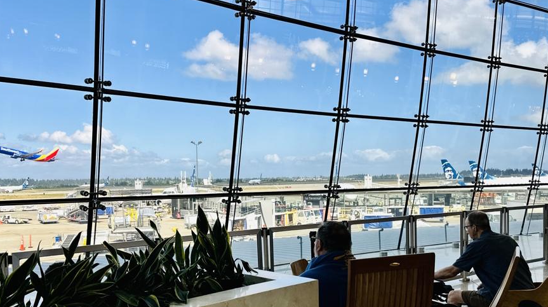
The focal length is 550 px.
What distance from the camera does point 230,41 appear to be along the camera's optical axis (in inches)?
237

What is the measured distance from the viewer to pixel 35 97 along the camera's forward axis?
469cm

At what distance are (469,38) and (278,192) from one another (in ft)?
13.6

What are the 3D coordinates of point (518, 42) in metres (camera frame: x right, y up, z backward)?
(3.94, 1.80, -9.17)

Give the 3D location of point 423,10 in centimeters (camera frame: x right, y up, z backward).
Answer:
(210, 202, -793)

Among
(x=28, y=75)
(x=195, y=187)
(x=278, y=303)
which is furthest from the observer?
(x=195, y=187)

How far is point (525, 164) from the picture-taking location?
9.57 meters

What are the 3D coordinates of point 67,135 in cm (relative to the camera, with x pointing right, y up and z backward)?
(-186, 17, -491)

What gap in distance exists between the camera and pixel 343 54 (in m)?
7.03

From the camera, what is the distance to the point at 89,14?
4.93 metres

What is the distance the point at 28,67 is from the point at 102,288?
133 inches

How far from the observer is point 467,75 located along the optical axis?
8.57 meters

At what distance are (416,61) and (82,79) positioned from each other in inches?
191

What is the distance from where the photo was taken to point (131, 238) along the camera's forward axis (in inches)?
199

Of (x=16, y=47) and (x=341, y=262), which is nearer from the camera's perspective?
(x=341, y=262)

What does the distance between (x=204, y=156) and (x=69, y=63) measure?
1762mm

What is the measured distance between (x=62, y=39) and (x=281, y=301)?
12.0 ft

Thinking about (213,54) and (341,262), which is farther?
(213,54)

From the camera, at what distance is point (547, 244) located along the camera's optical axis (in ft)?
26.1

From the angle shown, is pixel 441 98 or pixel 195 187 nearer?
pixel 195 187

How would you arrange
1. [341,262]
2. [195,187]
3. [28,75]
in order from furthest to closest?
[195,187]
[28,75]
[341,262]

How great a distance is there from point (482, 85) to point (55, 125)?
655cm

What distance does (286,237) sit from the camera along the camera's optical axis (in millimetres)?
5163
